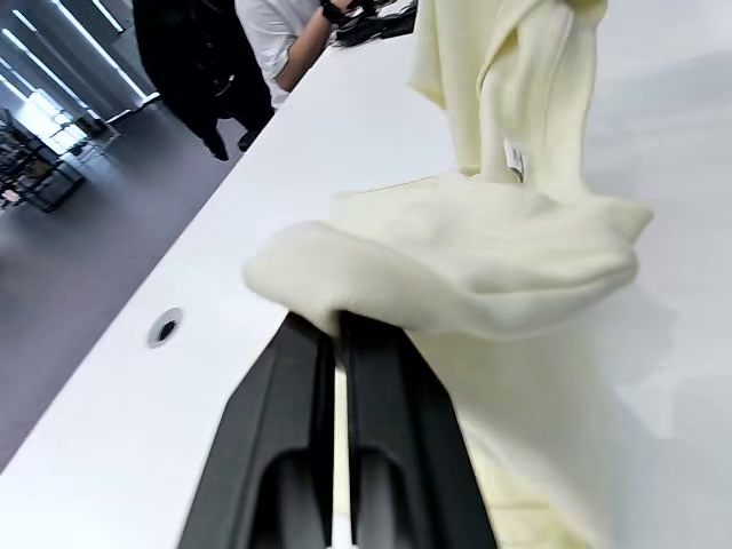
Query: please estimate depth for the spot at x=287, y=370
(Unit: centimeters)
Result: 6.3 centimeters
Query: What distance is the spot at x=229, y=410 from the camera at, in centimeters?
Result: 6.2 centimeters
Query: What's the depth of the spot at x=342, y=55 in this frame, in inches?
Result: 32.1 inches
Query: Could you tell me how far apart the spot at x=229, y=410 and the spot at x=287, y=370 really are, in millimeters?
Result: 12 millimeters
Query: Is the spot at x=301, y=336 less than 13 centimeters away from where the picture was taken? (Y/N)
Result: Y
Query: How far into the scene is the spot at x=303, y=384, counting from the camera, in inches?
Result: 2.4 inches
